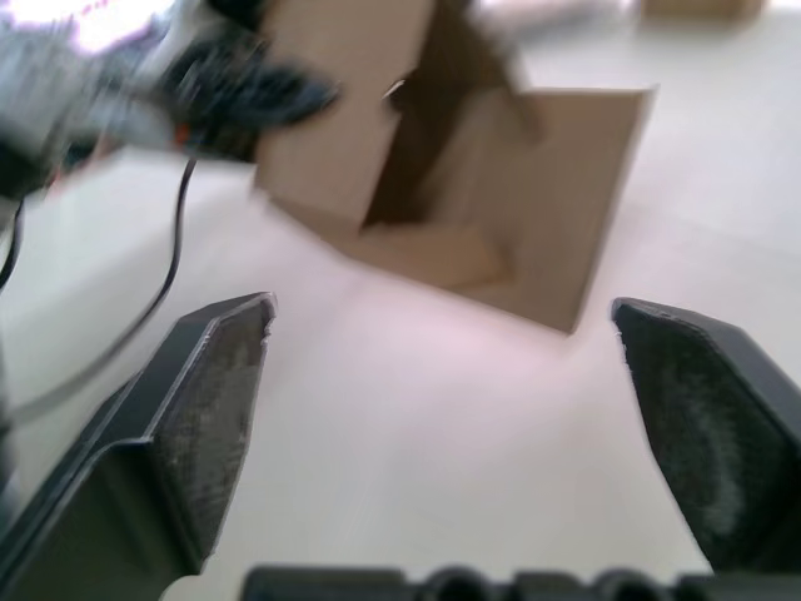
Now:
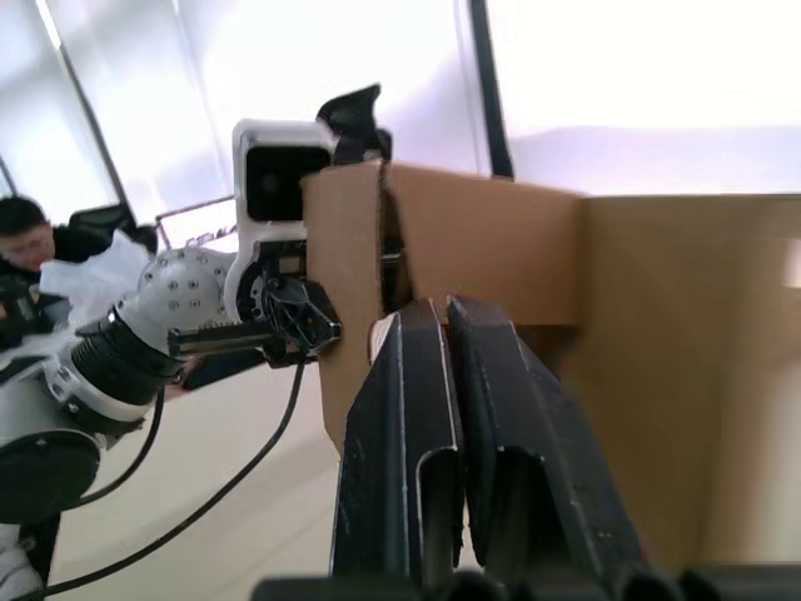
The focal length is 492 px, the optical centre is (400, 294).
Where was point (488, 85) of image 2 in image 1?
out of view
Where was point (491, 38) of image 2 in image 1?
out of view
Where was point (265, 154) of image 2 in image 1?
out of view
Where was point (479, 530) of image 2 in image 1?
on the gripper
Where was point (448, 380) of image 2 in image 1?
on the gripper
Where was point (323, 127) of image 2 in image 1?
out of view
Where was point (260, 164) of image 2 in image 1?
out of view
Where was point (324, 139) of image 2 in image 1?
out of view
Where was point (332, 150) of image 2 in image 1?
out of view
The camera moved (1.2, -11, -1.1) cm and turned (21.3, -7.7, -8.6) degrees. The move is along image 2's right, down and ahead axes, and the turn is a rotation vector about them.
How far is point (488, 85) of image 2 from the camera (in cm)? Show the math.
Same point in image 1: out of view, so can't triangulate
Estimated depth ~ 88.8 cm
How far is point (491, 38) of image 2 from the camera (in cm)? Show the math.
Same point in image 1: out of view, so can't triangulate
Estimated depth ~ 86.9 cm
